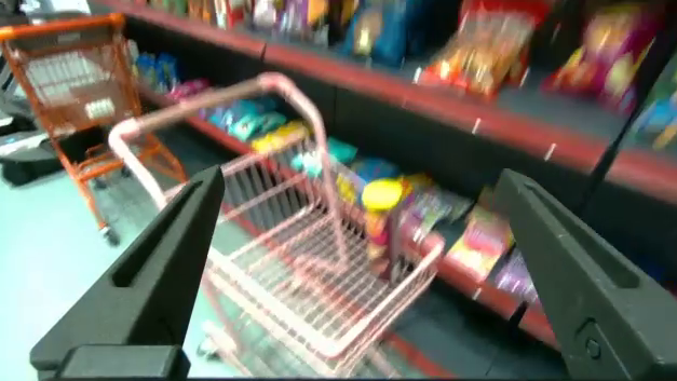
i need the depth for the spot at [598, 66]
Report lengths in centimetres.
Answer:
67.0 cm.
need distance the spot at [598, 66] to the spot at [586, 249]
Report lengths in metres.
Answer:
0.783 m.
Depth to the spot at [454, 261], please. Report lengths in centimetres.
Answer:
84.2 cm.
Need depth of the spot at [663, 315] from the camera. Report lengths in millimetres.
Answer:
62 mm.
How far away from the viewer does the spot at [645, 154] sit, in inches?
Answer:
20.9 in.
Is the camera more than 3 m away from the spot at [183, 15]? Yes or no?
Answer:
No.
